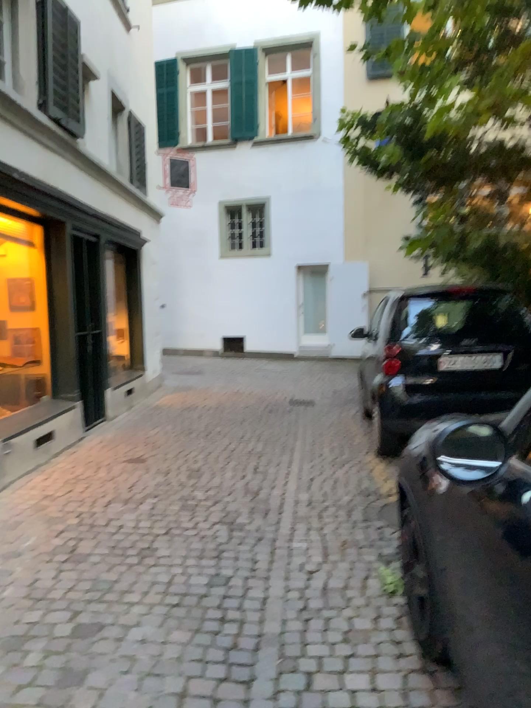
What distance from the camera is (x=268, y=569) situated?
2980 mm

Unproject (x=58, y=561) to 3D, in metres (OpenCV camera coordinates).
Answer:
(-1.08, 1.12, 3.07)

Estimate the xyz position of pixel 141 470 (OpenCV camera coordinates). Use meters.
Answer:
(-0.99, 0.99, 4.70)

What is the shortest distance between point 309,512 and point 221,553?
2.69 feet

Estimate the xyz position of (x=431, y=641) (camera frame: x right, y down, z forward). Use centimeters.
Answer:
(65, 115, 229)

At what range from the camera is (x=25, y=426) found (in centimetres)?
471

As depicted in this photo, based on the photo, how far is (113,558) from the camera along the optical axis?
310 cm

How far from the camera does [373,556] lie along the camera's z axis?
3.10 meters

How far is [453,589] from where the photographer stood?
186 centimetres

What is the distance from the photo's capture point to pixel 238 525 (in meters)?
3.57

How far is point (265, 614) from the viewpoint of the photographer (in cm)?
257

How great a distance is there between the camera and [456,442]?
1426mm

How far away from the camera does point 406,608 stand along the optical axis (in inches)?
99.6

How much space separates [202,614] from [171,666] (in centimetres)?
36

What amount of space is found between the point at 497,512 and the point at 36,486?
364cm

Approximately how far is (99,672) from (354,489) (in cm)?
239
